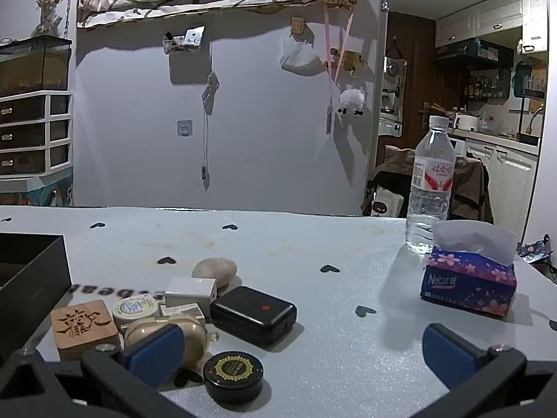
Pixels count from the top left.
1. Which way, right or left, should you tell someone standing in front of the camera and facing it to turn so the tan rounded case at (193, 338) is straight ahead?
Right.
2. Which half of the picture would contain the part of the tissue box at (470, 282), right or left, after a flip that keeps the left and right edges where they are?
Right.
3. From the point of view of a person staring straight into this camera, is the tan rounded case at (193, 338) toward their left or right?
Right.
